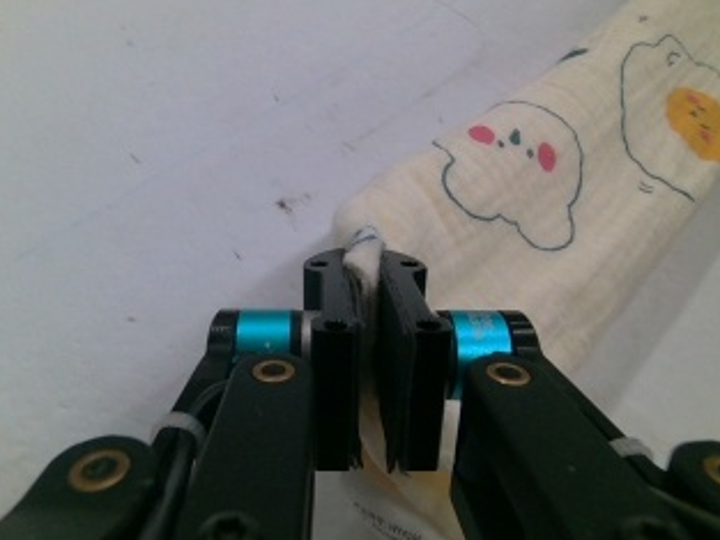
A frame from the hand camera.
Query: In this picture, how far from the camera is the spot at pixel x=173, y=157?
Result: 17.9 centimetres
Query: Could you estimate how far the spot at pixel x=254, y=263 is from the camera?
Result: 16.2 centimetres
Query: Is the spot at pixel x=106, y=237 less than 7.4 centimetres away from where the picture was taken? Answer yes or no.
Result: no
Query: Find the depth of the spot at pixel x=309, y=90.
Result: 21.6 centimetres
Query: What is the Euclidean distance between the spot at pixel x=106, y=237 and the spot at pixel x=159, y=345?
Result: 4.4 centimetres
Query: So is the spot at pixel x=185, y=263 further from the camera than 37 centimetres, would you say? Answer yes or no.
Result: no
